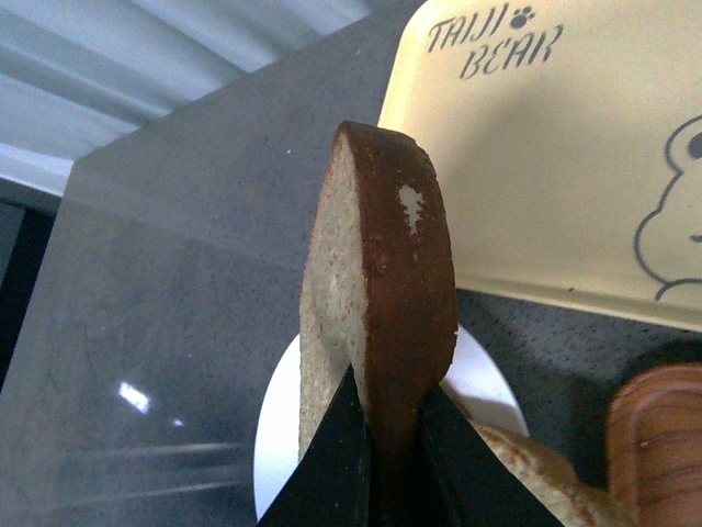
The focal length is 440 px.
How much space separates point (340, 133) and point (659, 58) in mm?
212

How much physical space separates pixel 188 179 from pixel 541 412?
0.506 metres

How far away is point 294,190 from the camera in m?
0.404

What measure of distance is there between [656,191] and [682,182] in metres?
0.010

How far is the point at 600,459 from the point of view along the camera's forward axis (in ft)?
0.633

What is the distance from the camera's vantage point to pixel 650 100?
21.5cm

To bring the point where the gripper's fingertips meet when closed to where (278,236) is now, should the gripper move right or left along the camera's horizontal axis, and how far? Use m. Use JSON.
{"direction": "left", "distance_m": 0.076}

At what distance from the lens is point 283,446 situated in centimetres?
31.1

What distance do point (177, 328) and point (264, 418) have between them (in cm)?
22.3

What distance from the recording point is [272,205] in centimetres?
42.4

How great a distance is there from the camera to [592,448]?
196 mm

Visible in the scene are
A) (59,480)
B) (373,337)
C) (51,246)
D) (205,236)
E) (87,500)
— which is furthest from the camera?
(51,246)

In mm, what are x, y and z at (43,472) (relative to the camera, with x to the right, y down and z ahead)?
(-463, 307, 651)

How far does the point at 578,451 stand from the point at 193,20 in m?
0.526

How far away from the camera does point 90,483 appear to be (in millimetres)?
545

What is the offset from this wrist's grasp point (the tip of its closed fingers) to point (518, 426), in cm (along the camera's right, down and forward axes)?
(6.8, 4.9, 9.7)

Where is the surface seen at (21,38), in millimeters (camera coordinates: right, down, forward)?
(-415, -289, 546)

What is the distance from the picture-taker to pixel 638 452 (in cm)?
18.3

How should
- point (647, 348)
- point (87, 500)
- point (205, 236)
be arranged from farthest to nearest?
1. point (87, 500)
2. point (205, 236)
3. point (647, 348)

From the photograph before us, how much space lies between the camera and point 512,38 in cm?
28.1

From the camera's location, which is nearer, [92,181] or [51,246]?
[92,181]

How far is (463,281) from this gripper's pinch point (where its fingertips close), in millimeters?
170

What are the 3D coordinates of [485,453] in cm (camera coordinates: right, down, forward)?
(2.1, 3.0, 7.0)

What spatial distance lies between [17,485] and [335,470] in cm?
90.4

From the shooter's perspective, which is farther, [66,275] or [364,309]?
[66,275]

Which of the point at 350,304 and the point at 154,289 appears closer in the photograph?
the point at 350,304

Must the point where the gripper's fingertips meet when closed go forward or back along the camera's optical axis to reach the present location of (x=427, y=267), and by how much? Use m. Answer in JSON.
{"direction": "back", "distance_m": 0.021}
